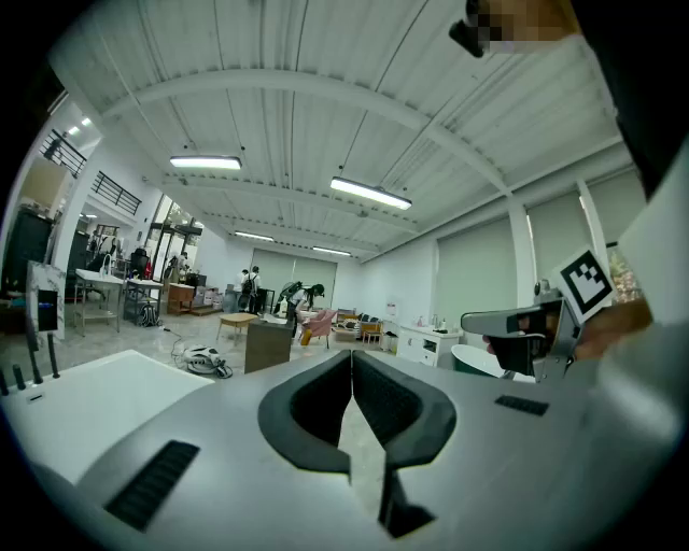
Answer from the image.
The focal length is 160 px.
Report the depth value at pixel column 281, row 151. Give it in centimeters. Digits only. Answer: 177.0
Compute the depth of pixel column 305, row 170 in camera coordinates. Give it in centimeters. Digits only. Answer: 214.4
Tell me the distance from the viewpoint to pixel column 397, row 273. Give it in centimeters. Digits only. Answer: 421.4
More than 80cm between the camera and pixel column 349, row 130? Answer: Yes
